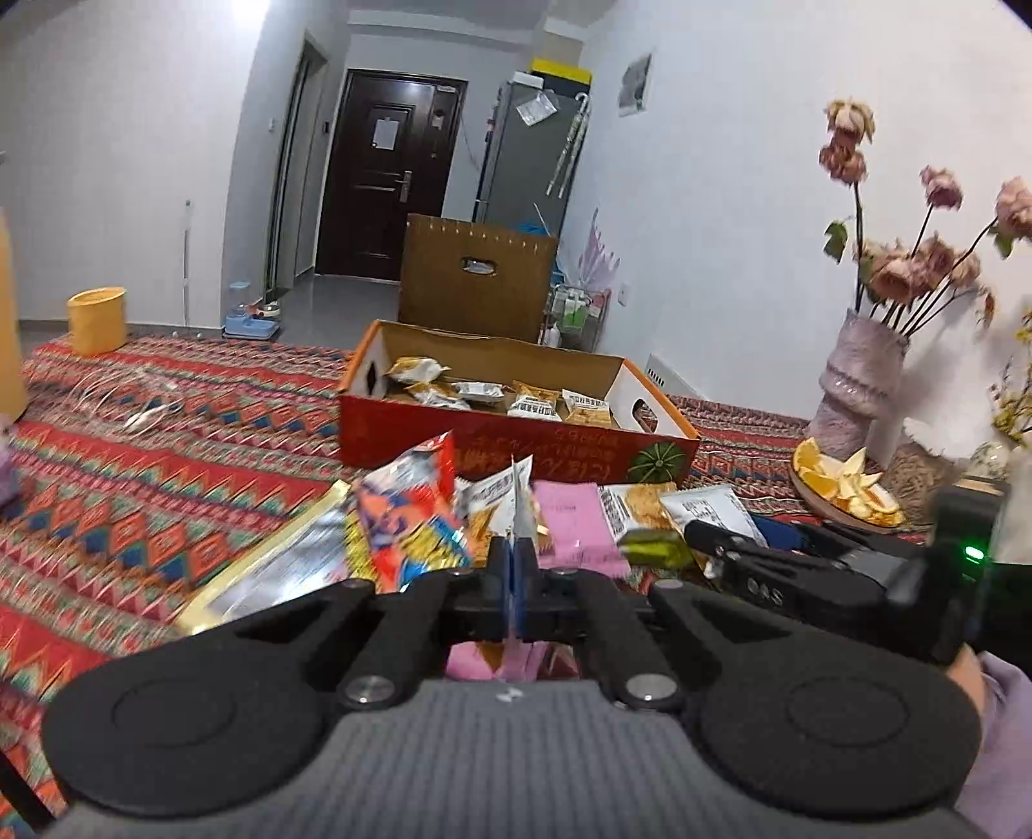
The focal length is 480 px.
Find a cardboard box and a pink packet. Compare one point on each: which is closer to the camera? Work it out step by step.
Cardboard box: at (467, 278), depth ≈ 118.5 cm
Pink packet: at (571, 508), depth ≈ 34.0 cm
Comparison: 34.0 < 118.5
Answer: pink packet
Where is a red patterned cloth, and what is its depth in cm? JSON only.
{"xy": [113, 531], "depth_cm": 25.3}
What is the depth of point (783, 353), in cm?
99.1
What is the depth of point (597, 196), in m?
2.321
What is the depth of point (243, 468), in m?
0.362
